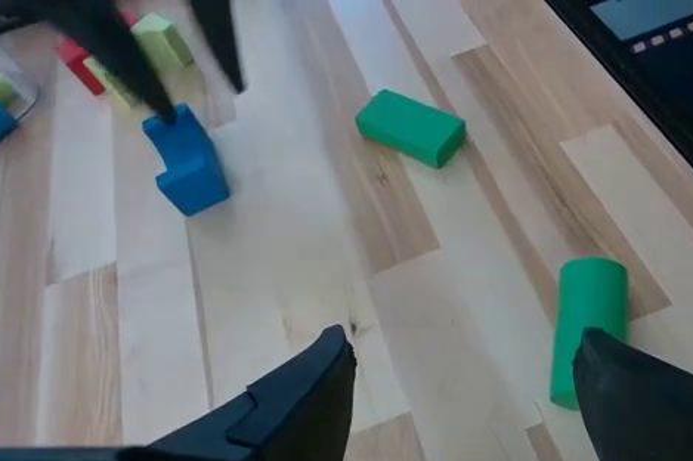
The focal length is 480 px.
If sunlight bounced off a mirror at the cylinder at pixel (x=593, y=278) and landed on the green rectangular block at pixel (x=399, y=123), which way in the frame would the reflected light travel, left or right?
left

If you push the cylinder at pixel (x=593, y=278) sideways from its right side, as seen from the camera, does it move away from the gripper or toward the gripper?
toward the gripper

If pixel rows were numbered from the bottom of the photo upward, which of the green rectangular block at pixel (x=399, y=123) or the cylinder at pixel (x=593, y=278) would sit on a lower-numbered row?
the cylinder

